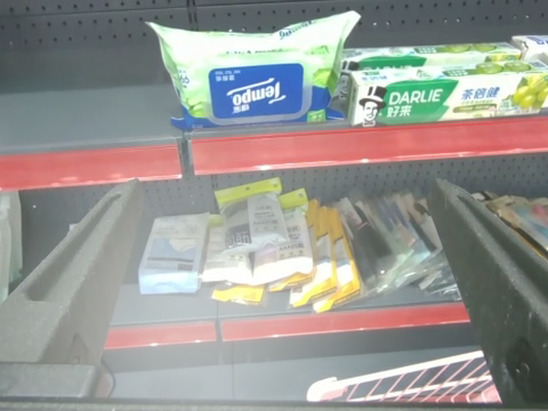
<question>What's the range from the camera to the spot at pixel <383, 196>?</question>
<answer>92.6 centimeters</answer>
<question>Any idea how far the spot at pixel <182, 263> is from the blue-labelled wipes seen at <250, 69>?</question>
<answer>49.6 centimeters</answer>
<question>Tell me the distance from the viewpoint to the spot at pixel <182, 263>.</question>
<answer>75.7 centimeters</answer>
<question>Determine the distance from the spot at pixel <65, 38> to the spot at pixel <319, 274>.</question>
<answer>60.5 centimeters</answer>
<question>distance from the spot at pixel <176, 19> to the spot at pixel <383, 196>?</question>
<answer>59.8 centimeters</answer>
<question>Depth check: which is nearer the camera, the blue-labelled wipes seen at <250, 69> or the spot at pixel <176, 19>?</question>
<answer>The blue-labelled wipes seen at <250, 69></answer>
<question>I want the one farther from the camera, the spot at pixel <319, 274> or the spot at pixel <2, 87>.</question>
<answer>The spot at pixel <319, 274></answer>
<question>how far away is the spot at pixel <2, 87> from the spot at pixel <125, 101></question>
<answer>19.4 centimeters</answer>
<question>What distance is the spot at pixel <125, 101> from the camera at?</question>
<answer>47.6 centimeters</answer>
